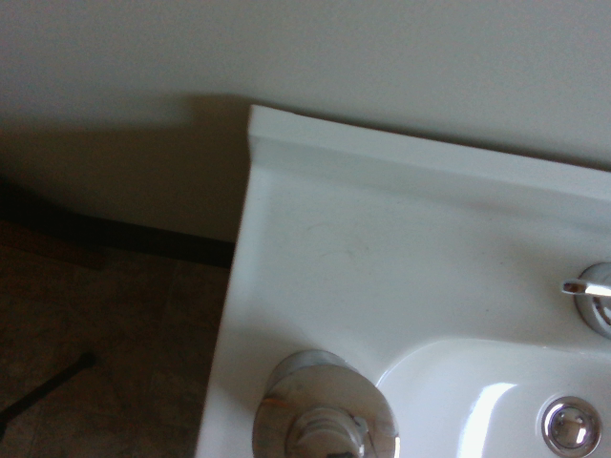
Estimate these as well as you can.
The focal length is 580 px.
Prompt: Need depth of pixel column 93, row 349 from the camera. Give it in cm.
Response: 120.7 cm

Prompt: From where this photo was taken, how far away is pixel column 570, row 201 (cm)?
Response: 37.4 cm

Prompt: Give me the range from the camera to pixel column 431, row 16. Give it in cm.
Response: 25.3 cm

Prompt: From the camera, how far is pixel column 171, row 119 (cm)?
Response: 43.7 cm

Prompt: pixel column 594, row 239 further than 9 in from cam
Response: yes

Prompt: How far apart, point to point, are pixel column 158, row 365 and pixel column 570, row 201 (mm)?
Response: 1003 mm

